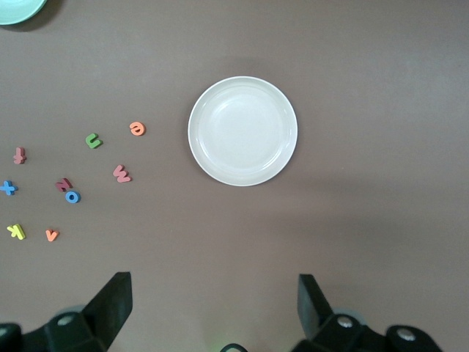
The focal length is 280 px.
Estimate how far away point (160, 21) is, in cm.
49.9
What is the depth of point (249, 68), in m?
0.514
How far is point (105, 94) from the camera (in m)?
0.530
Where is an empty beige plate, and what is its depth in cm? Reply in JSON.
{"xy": [242, 131], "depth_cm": 53.4}
